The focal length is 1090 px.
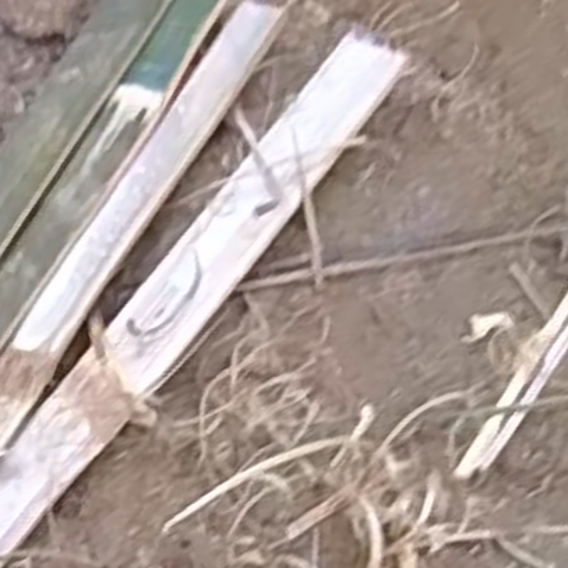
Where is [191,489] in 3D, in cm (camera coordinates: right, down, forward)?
(-3.9, 8.8, 46.0)

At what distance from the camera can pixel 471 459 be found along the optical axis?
0.466 metres

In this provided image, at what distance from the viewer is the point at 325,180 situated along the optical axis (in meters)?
0.522

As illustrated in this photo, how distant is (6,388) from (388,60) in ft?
0.786

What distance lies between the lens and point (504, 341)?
0.494 metres

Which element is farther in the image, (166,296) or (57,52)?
(57,52)

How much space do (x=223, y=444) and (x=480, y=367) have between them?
0.121m

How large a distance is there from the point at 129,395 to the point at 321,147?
0.148 m

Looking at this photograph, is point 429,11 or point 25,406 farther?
point 429,11

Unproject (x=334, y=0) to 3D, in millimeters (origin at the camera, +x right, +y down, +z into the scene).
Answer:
(26, -148, 586)

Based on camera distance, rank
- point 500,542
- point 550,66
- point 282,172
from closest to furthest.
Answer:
1. point 500,542
2. point 282,172
3. point 550,66

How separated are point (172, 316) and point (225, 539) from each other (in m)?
0.101

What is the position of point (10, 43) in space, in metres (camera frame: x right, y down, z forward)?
(-0.138, -0.120, 0.553)

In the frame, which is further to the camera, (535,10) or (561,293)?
(535,10)

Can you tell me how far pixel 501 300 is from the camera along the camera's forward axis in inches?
19.96

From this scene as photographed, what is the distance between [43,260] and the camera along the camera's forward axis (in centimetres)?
49.1

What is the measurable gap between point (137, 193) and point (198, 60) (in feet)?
0.263

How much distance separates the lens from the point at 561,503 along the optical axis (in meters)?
0.464

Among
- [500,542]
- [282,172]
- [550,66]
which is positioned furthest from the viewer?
[550,66]

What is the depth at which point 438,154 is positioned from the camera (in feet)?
1.797

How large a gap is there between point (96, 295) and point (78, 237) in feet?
0.094

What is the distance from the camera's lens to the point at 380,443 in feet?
1.527

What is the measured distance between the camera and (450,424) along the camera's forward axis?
474 millimetres
